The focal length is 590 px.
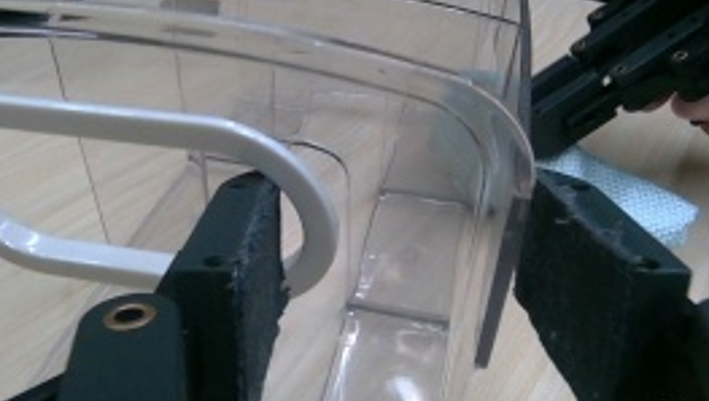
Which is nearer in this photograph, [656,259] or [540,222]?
[656,259]

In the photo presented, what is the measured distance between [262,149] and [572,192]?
5.0 centimetres

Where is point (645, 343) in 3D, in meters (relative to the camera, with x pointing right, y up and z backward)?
(0.037, -0.018, -0.075)

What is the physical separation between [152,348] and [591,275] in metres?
0.057

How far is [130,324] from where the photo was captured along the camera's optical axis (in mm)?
68

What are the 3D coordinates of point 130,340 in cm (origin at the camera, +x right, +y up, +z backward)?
(-2.4, -1.5, -6.4)

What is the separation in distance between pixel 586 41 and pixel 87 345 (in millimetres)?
256

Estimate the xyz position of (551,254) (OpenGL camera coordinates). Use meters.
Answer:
(0.031, -0.008, -0.092)

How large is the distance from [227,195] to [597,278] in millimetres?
56

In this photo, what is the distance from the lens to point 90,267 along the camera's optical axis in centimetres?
12.8

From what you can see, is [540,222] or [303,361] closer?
[540,222]

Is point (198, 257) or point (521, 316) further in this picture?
point (521, 316)

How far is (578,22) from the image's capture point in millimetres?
480

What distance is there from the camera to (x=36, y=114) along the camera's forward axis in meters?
0.094

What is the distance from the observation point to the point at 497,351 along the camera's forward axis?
0.737ft

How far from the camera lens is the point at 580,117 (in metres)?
0.244

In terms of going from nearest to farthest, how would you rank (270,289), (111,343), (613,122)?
1. (111,343)
2. (270,289)
3. (613,122)

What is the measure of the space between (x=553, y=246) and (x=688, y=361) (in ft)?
0.083

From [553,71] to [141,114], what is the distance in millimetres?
219

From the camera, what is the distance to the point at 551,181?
0.315ft

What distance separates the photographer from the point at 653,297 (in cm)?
7.2

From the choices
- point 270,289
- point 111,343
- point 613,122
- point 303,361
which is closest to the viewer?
point 111,343

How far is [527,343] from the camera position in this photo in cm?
22.8
